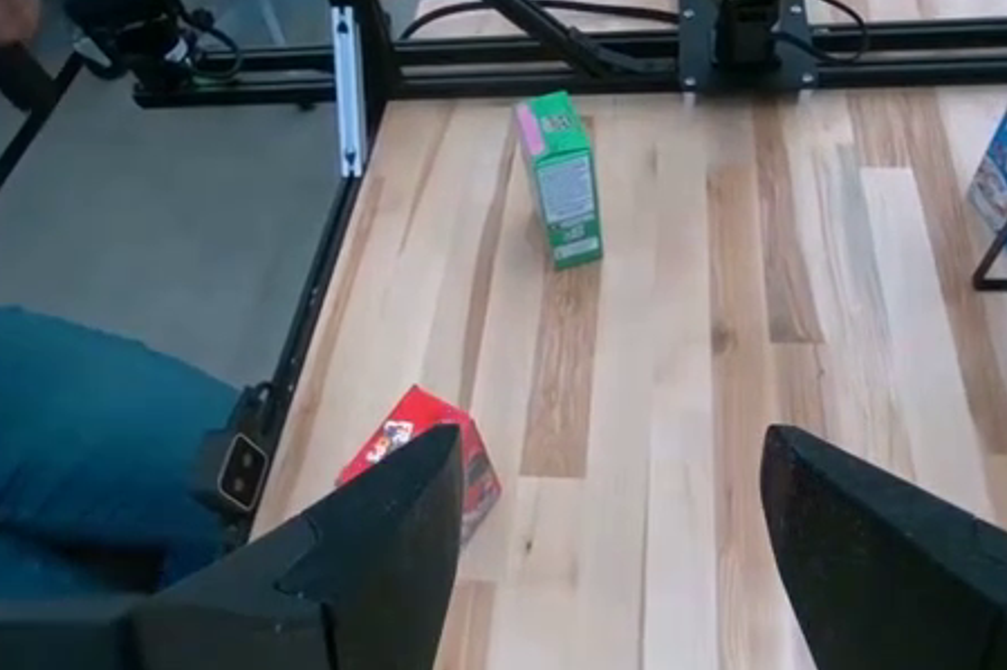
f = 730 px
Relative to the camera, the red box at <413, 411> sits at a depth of 0.408 meters.
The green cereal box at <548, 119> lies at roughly 0.533 meters from the camera.
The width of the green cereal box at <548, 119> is 0.046 meters.
